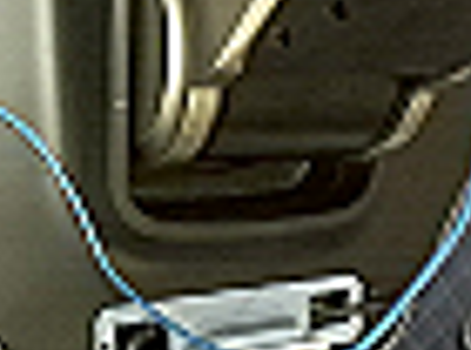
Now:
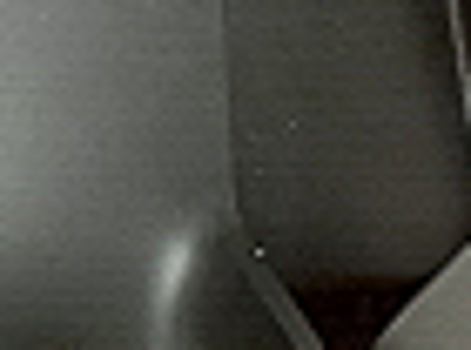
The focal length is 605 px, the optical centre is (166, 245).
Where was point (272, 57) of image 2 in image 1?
out of view
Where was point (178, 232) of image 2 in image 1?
out of view
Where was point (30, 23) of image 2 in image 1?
out of view
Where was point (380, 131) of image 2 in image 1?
out of view
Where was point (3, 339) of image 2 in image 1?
out of view
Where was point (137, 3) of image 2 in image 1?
out of view
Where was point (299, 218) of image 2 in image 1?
out of view
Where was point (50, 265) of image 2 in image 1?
out of view
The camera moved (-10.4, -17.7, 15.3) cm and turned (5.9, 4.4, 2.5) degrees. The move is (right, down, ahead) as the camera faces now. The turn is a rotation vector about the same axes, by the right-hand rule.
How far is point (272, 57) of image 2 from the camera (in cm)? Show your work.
Match in image 1: out of view, so can't triangulate
Estimated depth ≈ 27.7 cm
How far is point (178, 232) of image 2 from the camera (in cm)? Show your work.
Match in image 1: out of view, so can't triangulate
Estimated depth ≈ 21.5 cm
